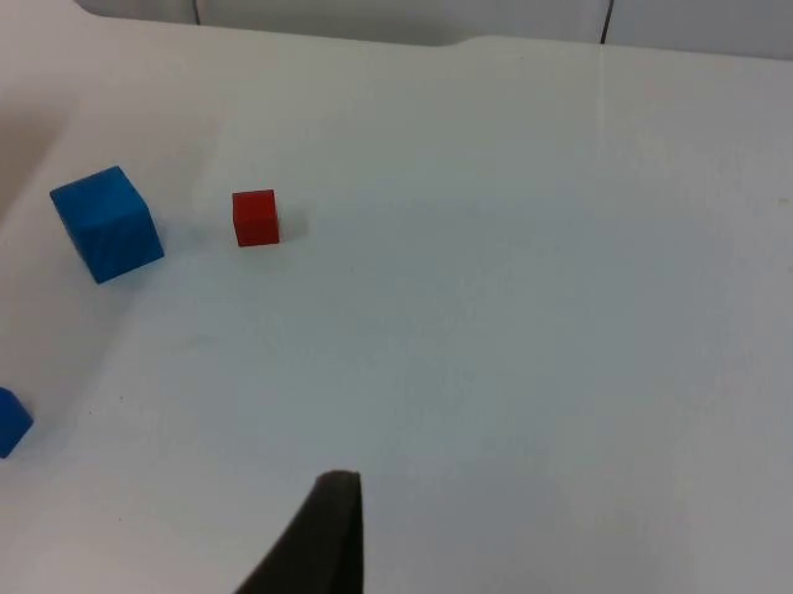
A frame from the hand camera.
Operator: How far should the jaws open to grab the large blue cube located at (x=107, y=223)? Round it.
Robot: about 5 centimetres
